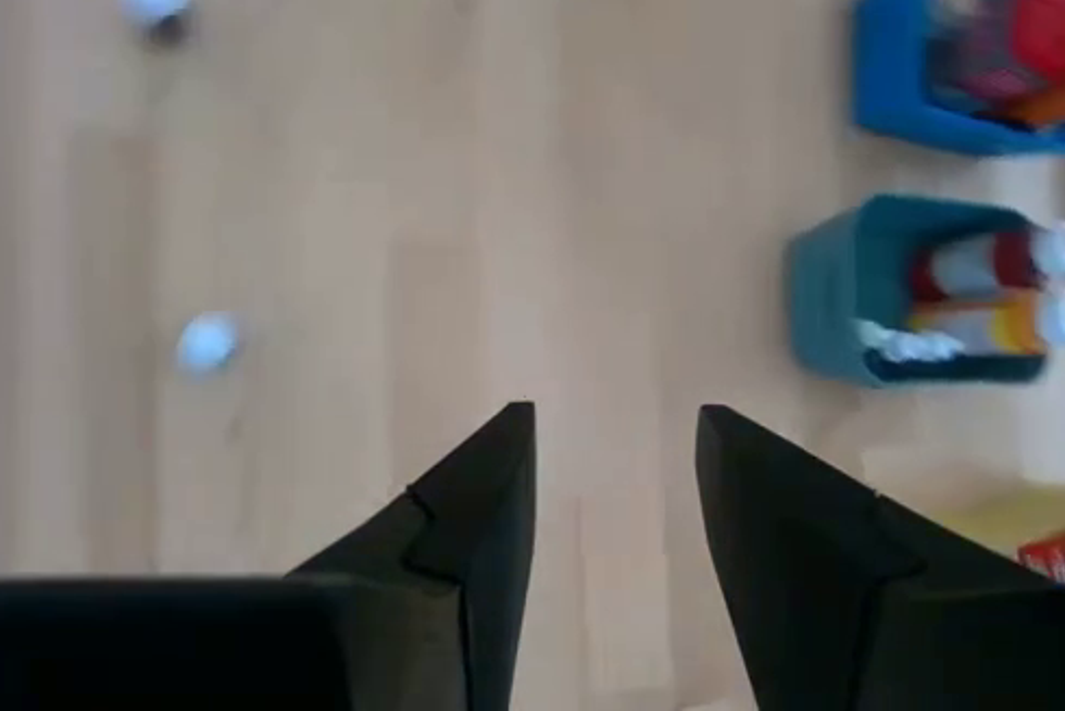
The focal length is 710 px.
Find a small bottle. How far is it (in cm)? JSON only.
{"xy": [979, 266], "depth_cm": 40.6}
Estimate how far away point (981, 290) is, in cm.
40.9
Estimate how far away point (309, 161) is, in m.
0.322
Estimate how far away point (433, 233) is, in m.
0.341
